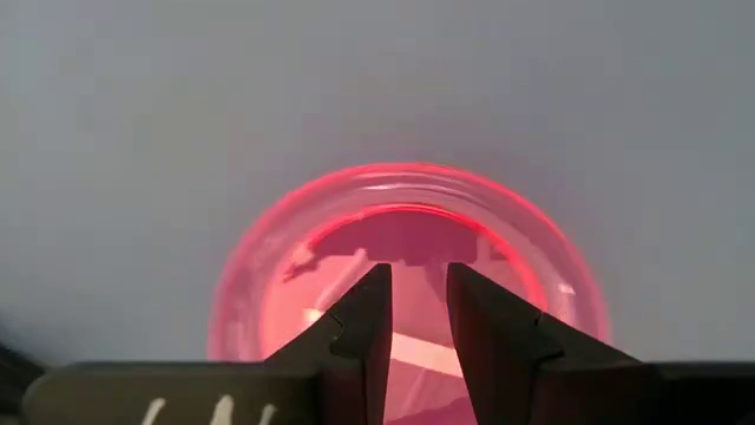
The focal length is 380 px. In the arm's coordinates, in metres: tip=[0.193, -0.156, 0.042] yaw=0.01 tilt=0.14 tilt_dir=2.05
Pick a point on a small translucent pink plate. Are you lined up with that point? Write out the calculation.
Small translucent pink plate: pixel (407, 236)
Where the gripper would land: (413, 233)
Error right in the picture ≈ -0.002 m
Error up in the picture ≈ -0.001 m
Picture right, in the arm's axes = (cos(yaw), sin(yaw)) = (cos(0.01), sin(0.01)) = (1.000, 0.010)
Picture up, in the arm's axes = (-sin(yaw), cos(yaw)) = (-0.010, 1.000)
Move = error right * picture right + error up * picture up = -0.002 * (1.000, 0.010) + (-0.001) * (-0.010, 1.000) = (-0.002, -0.001) m
New position = tip + move = (0.193, -0.156) + (-0.002, -0.001) = (0.191, -0.157) m
Length of the move = sqrt((-0.002)^2 + (-0.001)^2) = 0.002 m
Lined up (within 0.02 m)? 0.002 < 0.02, so yes
